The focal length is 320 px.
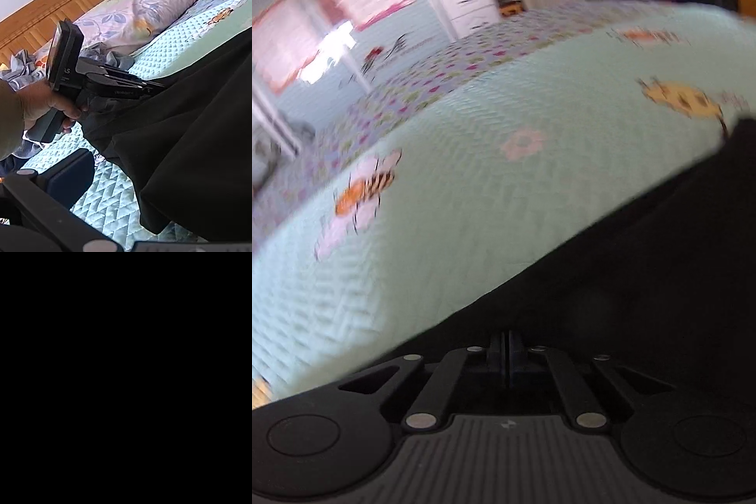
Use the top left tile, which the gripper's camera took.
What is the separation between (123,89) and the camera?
44.7 centimetres

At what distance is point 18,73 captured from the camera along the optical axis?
1149 millimetres

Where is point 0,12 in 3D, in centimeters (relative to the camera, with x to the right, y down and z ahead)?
(-74.0, -60.3, 170.1)

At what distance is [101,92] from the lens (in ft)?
1.450

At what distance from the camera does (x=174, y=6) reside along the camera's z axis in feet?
4.408

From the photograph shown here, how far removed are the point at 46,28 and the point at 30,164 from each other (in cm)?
102.4

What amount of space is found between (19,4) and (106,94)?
1.586 m

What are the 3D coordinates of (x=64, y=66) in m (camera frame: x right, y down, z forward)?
(-0.081, -0.074, 0.420)

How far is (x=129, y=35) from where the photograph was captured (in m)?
1.196

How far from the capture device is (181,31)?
0.885 m

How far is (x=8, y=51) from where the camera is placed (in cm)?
155.0

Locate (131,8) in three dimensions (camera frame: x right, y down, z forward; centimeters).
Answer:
(1.3, -47.4, 128.8)

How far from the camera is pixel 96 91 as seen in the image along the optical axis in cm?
44.1

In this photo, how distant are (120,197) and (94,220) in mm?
35

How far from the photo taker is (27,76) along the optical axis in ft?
3.751
